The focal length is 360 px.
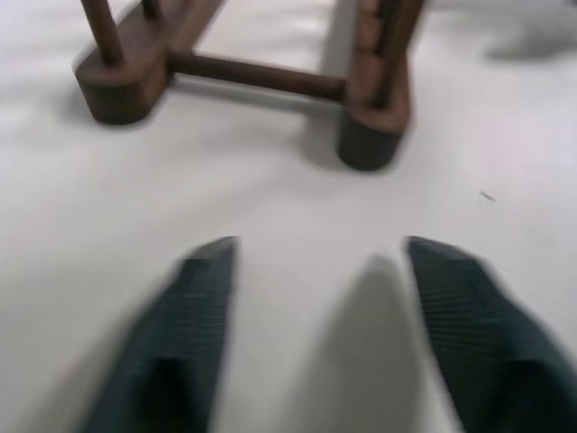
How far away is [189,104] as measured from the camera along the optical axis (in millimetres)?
140

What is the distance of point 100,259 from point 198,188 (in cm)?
3.6

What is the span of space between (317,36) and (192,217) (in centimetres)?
12.9

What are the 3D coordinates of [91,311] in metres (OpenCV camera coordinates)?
(-0.049, 0.023, 0.087)

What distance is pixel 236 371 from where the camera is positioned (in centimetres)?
8.3

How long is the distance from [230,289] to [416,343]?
0.052m

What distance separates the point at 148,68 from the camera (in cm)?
12.6

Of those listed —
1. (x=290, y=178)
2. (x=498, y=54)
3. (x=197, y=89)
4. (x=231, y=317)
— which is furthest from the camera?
(x=498, y=54)

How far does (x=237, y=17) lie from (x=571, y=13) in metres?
0.223

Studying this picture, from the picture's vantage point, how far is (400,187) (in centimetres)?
12.5

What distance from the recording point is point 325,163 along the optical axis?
0.127m

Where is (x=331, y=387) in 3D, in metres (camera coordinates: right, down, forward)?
(0.010, 0.040, 0.084)

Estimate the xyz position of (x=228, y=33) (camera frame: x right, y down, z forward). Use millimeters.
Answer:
(-30, -92, 176)

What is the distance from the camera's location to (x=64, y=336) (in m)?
0.083

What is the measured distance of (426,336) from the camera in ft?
0.307

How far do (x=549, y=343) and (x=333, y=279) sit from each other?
51mm

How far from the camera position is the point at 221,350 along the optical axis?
91 millimetres

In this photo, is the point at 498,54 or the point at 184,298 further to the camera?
the point at 498,54

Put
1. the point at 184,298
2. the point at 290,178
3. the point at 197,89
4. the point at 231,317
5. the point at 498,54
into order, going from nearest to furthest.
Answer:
the point at 184,298 → the point at 231,317 → the point at 290,178 → the point at 197,89 → the point at 498,54

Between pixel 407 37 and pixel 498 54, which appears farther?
pixel 498 54

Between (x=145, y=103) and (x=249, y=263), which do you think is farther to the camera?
(x=145, y=103)

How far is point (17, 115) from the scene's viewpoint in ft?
0.417

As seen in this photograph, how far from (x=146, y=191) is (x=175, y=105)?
45 millimetres
